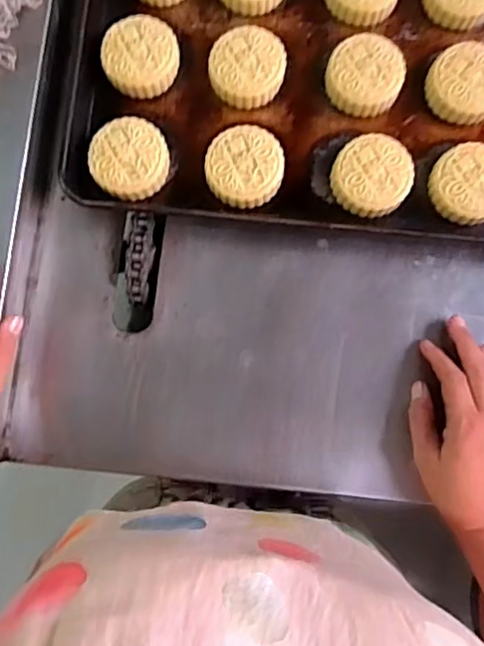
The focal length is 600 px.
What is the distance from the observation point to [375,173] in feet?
1.62

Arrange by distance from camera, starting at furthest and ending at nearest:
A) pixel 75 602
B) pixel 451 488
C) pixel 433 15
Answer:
pixel 433 15, pixel 451 488, pixel 75 602

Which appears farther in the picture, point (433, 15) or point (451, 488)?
point (433, 15)

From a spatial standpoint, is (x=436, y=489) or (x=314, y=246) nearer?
(x=436, y=489)

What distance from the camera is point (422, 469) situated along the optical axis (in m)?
0.49

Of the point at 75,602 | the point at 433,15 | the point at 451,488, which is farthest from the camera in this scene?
the point at 433,15

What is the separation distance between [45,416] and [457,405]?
13.72 inches

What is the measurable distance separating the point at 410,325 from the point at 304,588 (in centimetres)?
28.9

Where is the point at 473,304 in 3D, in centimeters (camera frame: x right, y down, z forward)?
(20.8, -1.7, 53.3)

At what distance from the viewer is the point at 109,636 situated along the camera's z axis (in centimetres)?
24.8

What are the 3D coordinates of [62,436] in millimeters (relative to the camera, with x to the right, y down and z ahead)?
(-155, 97, 530)

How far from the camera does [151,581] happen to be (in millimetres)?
276

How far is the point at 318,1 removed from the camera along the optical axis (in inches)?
21.16

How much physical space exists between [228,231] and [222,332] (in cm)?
9.1

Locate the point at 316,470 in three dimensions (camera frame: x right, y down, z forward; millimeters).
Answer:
(64, 126, 525)

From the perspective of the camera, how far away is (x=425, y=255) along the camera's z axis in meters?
0.54

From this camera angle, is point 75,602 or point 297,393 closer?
point 75,602

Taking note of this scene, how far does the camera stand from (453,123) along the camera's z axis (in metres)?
0.53

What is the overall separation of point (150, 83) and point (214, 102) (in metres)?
0.06

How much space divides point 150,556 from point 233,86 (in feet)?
1.26

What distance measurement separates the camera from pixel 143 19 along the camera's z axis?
511mm

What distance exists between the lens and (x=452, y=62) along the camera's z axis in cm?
50.1

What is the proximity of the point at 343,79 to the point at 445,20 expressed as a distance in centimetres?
11.7
